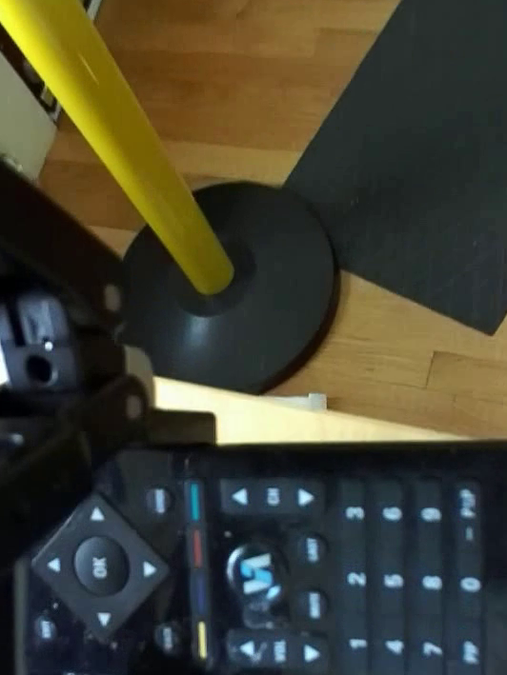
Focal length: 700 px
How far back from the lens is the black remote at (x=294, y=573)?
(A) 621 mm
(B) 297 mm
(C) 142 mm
(C)
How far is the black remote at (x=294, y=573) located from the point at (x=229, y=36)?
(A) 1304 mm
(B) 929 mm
(A)
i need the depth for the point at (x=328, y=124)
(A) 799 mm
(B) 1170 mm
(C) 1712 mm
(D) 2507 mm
(B)
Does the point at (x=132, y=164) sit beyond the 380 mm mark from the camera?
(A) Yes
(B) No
(A)
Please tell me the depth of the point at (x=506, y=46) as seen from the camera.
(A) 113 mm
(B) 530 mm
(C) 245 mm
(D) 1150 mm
(D)
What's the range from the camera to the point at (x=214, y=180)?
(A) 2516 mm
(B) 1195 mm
(B)
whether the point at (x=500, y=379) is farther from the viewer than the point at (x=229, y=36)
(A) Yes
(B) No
(B)
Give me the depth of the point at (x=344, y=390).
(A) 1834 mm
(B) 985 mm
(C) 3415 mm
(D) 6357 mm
(B)
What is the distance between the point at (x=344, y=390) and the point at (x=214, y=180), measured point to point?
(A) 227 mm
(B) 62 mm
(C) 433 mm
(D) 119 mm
(C)
